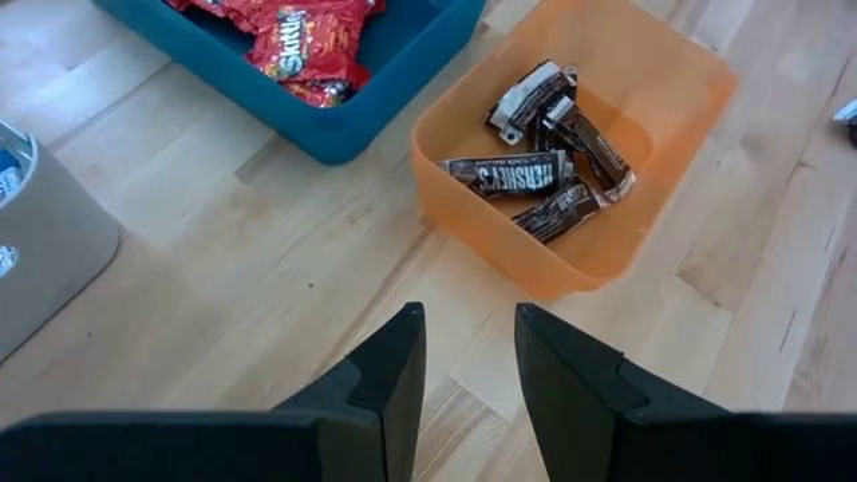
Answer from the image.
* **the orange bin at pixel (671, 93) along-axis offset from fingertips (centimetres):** 21.9
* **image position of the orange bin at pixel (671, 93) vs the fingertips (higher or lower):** higher
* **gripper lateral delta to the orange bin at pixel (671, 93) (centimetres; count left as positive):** -15.4
